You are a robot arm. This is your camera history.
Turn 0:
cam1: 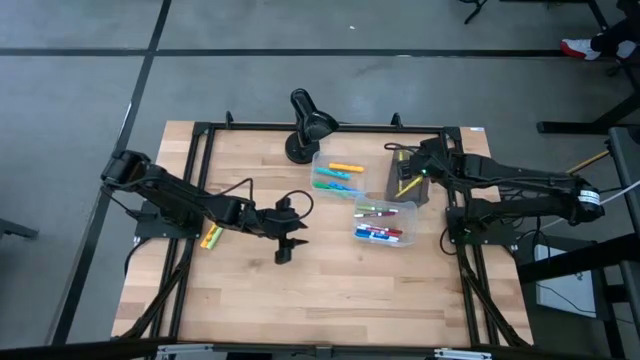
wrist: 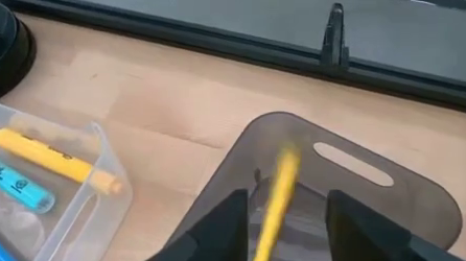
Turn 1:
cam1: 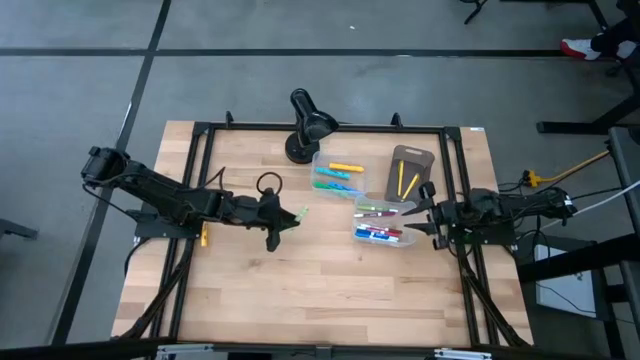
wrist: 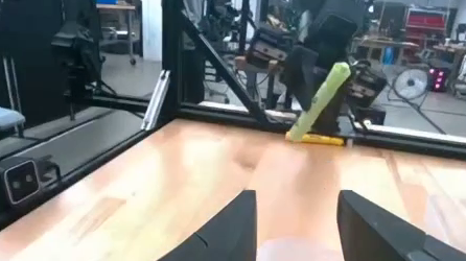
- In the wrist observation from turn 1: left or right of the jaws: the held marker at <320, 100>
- Right.
